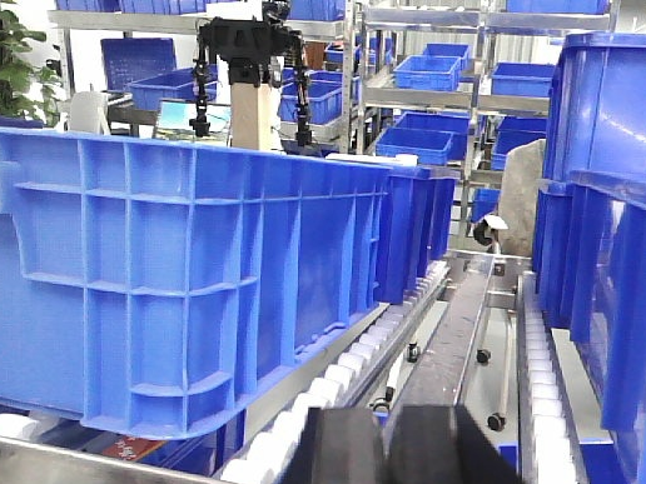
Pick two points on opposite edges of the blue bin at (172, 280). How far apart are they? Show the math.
Actual size ≈ 15.6 cm
Opposite edges: (158, 438), (186, 143)
Size in the image = √((186 - 158)² + (438 - 143)²) = 296 px
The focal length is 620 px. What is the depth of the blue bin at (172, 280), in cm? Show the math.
Depth = focal length × actual size / size in the image = 620 × 15.6 / 296 = 32.7 cm
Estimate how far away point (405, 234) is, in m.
0.750
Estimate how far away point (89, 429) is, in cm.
38.5
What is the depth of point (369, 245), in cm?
64.5
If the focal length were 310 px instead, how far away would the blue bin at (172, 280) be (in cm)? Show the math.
Depth = focal length × actual size / size in the image = 310 × 15.6 / 296 = 16.3 cm
